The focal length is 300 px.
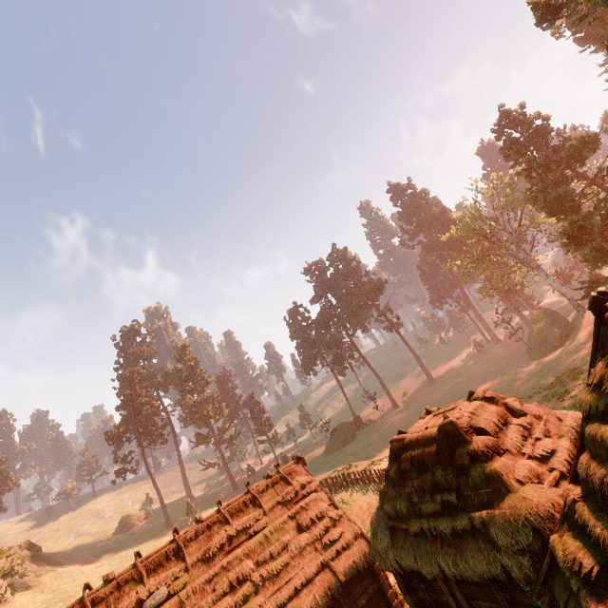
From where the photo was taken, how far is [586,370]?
26.8 metres

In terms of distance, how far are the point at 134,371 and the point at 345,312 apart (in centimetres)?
4576

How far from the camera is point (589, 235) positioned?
27625 millimetres

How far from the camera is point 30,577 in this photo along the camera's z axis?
1590 inches

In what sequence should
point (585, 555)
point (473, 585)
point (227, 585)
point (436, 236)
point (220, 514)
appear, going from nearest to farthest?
point (585, 555) < point (473, 585) < point (227, 585) < point (220, 514) < point (436, 236)

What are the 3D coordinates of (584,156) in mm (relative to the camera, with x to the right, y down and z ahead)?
(27357, -14396, 29625)

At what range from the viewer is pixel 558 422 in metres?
10.7

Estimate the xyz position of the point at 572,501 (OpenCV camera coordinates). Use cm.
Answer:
(547, 402, 620)

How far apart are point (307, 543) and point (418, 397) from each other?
163ft

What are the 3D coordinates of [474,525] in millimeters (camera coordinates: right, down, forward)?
(4698, 6111, 8375)

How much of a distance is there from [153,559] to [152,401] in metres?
51.8

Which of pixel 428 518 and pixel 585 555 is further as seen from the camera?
pixel 428 518

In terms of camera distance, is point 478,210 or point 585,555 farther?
point 478,210

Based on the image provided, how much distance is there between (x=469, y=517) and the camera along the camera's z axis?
8578 millimetres

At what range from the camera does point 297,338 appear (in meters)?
70.9

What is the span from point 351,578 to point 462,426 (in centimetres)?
949

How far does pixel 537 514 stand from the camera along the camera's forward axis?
286 inches

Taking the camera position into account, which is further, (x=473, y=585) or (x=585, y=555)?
(x=473, y=585)

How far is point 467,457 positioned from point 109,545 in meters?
67.6

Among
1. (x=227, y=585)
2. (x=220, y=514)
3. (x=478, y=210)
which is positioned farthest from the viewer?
(x=478, y=210)

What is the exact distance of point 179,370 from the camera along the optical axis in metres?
67.6

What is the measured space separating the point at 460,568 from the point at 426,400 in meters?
47.0

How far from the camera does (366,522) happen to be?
80.2 ft
